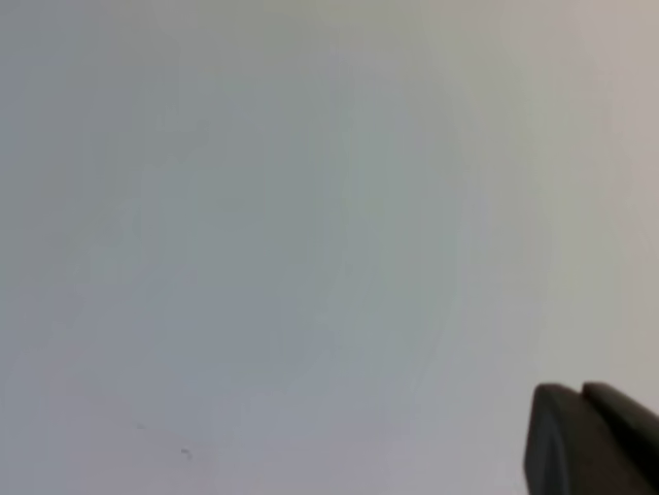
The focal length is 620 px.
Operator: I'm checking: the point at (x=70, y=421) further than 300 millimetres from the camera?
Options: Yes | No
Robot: Yes
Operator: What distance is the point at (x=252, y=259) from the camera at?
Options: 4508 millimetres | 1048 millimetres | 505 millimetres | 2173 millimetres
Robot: 505 millimetres
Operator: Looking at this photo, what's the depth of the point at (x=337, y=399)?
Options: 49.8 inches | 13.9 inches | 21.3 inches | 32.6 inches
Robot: 21.3 inches
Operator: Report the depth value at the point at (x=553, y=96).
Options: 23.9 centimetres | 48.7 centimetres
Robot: 48.7 centimetres
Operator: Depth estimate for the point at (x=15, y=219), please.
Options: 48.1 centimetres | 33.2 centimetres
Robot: 48.1 centimetres
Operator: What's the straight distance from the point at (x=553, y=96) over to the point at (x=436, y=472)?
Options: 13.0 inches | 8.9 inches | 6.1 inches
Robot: 13.0 inches
